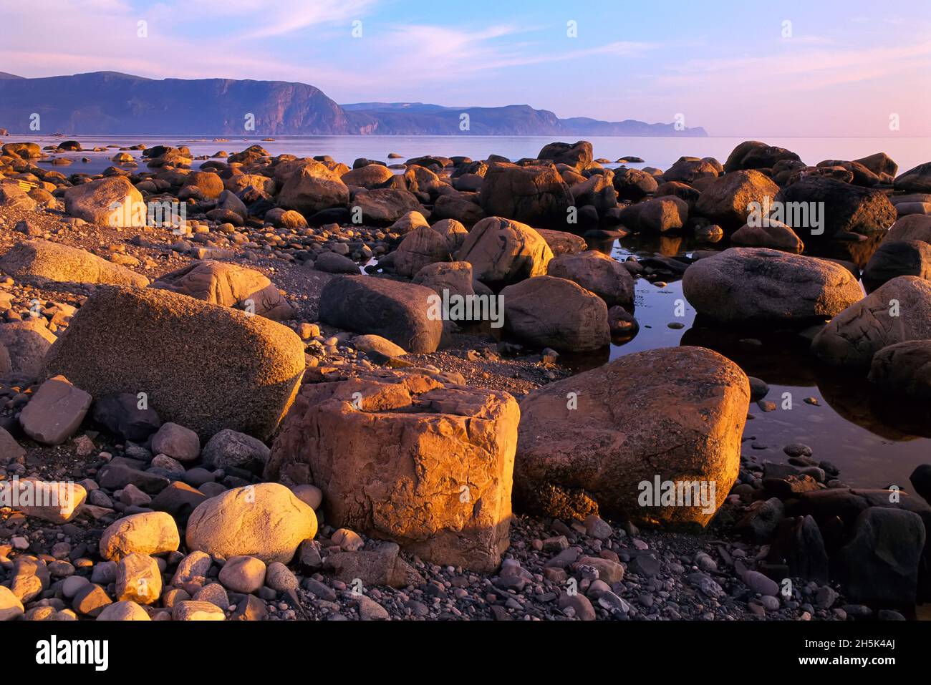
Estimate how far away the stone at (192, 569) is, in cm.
368.4
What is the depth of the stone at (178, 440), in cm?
514.1
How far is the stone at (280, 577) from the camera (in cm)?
376.8
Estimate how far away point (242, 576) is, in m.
3.695
